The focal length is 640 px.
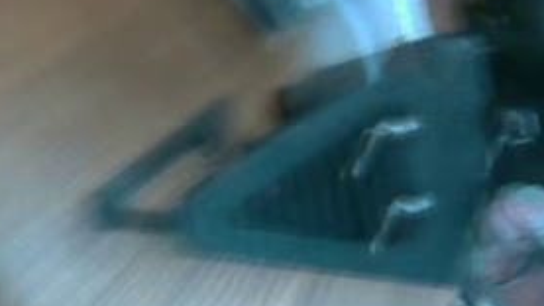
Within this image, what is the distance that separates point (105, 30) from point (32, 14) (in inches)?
2.27

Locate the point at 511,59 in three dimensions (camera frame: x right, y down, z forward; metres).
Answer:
(0.083, -0.032, 0.254)

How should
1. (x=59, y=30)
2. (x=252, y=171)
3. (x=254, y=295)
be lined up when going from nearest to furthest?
(x=252, y=171)
(x=59, y=30)
(x=254, y=295)

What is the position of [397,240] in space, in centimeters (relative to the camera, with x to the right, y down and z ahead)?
(3.3, 2.4, 18.2)

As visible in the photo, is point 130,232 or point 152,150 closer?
point 130,232

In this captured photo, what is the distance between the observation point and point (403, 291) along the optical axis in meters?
0.583

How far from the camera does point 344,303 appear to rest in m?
0.509

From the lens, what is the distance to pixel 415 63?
0.597 feet

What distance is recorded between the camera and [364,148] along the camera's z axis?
0.181m

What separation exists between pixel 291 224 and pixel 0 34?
0.272m

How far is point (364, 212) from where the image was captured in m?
0.180

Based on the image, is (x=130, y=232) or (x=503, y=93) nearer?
(x=503, y=93)

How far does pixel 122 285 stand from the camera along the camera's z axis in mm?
354

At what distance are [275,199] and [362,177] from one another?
0.081ft

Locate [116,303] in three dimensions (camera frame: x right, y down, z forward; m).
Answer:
(-0.086, 0.084, 0.344)

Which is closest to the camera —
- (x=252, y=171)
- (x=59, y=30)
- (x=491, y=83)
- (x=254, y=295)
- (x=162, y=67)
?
(x=252, y=171)

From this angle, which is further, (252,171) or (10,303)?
(10,303)

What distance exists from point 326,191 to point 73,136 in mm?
240

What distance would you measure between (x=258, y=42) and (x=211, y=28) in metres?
0.059

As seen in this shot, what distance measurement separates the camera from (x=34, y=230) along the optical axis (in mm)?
325

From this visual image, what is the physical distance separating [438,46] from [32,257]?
0.229 meters

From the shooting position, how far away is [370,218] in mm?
180

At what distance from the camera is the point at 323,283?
50.1cm
